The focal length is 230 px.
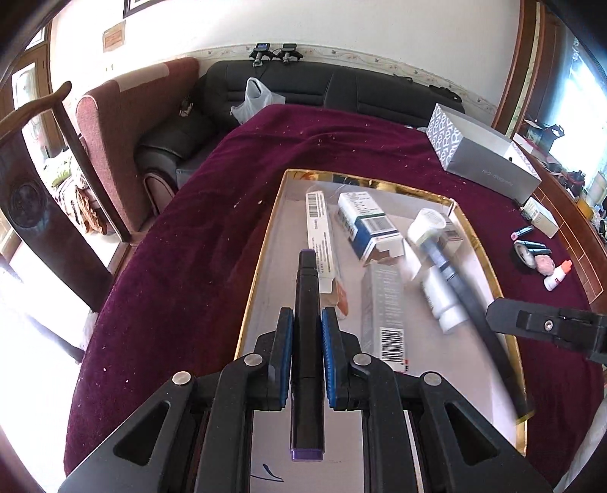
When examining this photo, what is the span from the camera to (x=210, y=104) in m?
1.126

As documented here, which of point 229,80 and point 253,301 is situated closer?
point 253,301

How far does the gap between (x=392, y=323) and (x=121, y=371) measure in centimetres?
21.2

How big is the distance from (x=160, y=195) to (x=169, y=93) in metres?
0.625

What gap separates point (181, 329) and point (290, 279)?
10.1 cm

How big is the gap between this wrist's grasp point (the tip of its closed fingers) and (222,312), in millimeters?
76

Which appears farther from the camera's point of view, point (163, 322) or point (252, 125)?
point (252, 125)

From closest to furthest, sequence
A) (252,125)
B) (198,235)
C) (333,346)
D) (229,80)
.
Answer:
1. (333,346)
2. (198,235)
3. (252,125)
4. (229,80)

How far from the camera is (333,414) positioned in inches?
5.23

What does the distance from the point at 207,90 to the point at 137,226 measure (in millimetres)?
934

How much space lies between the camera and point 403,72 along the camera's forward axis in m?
1.111

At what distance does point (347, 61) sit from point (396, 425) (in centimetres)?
172.7

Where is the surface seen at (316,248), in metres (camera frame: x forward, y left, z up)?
(0.203, -0.011, 0.006)

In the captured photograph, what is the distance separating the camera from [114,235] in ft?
3.492

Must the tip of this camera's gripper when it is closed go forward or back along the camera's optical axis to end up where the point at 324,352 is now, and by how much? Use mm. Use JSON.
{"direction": "back", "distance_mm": 42}

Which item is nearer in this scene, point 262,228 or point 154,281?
point 154,281

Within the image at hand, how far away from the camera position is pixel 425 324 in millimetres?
183

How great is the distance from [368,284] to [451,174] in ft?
1.307

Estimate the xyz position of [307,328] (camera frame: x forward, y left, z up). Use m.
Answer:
(0.110, -0.002, -0.035)

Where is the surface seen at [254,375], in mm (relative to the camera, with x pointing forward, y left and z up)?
(72, 17, -41)

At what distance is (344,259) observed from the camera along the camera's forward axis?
0.221 meters

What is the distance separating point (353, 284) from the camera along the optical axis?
20.5 cm

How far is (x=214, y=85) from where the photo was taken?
1.074 meters

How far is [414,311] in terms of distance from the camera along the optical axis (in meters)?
0.190

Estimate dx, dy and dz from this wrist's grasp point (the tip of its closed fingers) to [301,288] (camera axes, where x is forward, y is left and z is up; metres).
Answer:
(0.006, 0.002, 0.016)

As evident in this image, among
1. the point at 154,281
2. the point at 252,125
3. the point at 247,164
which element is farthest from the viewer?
the point at 252,125

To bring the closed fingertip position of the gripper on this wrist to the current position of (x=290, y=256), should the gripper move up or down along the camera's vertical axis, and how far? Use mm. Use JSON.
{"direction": "up", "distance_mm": 34}
